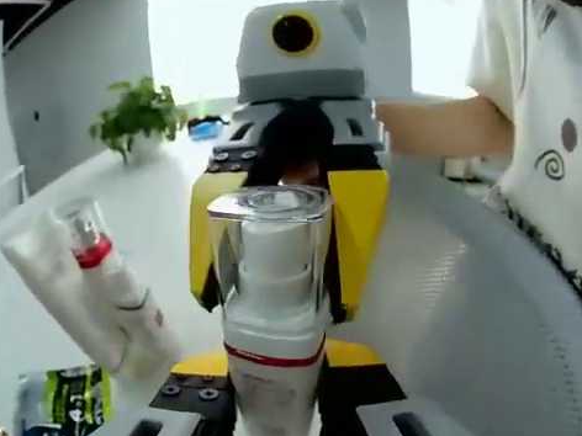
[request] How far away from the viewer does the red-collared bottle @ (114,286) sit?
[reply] 16.7cm from the camera.
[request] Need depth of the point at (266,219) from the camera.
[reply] 5.8cm, roughly.
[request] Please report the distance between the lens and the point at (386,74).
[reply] Somewhere near 201.4cm.
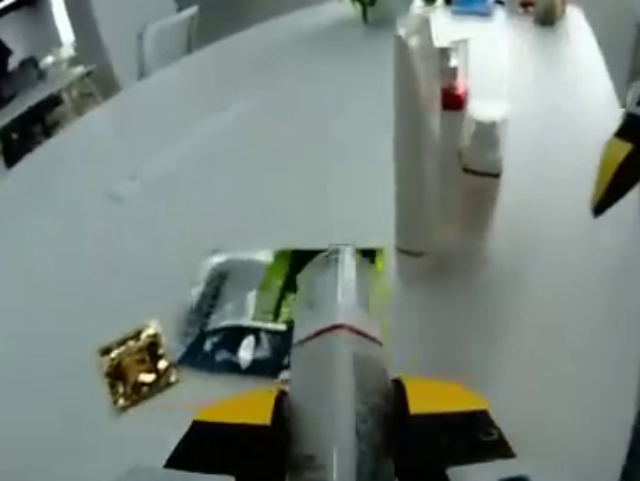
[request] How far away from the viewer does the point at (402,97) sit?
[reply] 15.8cm from the camera.
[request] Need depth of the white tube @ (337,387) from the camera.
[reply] 9.8cm, roughly.
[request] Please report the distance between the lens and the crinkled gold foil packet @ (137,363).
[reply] Somewhere near 25.0cm.
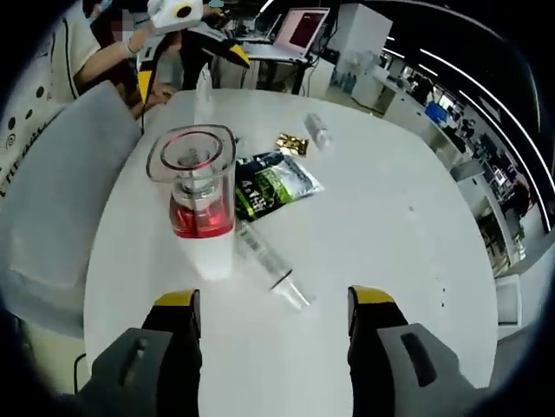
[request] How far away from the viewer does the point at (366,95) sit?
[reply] 267.5cm from the camera.
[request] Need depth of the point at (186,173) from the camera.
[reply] 6.7cm, roughly.
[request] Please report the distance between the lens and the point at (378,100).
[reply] Somewhere near 269.0cm.
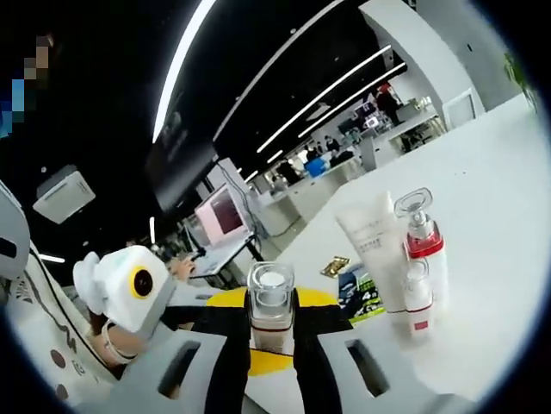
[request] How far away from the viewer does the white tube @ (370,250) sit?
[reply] 15.8cm from the camera.
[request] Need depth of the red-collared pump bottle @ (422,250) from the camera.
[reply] 11.6cm, roughly.
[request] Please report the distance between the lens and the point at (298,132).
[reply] Somewhere near 460.1cm.
